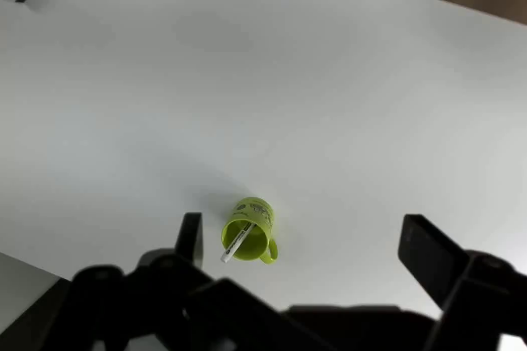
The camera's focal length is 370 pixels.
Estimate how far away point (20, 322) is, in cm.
112.0
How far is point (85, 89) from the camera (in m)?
0.713
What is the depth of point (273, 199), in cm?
71.4
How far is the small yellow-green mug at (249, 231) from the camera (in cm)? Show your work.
Real span ≈ 11.6 cm
Edge pixels: (249, 197), (249, 260)
Span in the image = 260 − 197 = 63 px
Distance = focal length × real span / span in the image = 370 × 11.6 / 63 = 68.1 cm
